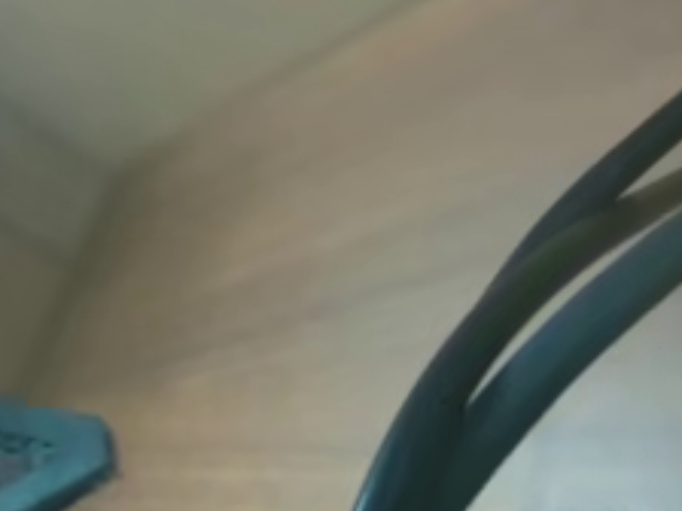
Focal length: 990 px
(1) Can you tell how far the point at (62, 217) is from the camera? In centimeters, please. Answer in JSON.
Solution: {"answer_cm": 100.8}
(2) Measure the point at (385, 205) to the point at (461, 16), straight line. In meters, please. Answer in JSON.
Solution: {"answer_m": 0.143}
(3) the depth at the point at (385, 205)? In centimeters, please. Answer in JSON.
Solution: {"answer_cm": 60.5}
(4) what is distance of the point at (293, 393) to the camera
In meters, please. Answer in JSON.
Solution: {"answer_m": 0.579}
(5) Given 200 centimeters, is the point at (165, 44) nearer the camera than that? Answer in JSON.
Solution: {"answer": true}
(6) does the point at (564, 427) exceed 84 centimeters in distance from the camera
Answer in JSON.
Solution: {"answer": false}
